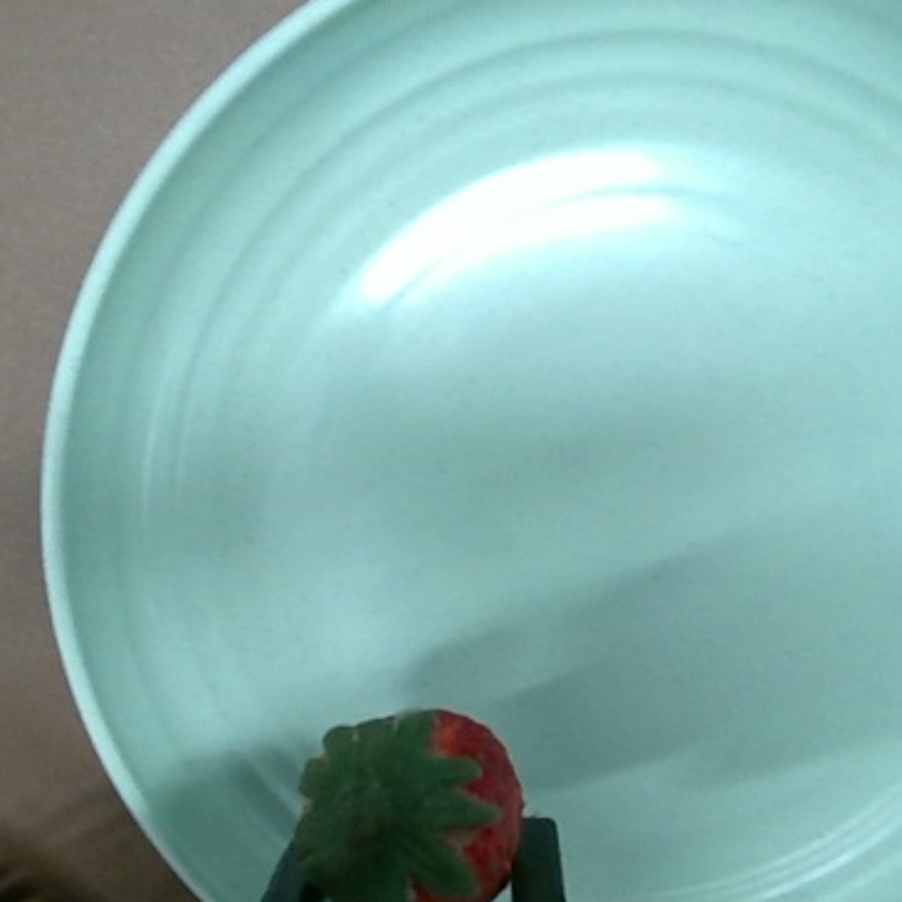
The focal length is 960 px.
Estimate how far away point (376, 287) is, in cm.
16.6
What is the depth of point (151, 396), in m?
0.159
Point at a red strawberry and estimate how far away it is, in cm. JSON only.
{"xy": [408, 834], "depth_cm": 12.4}
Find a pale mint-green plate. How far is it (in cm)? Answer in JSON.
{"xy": [665, 342], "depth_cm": 17.0}
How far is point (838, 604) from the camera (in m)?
0.180
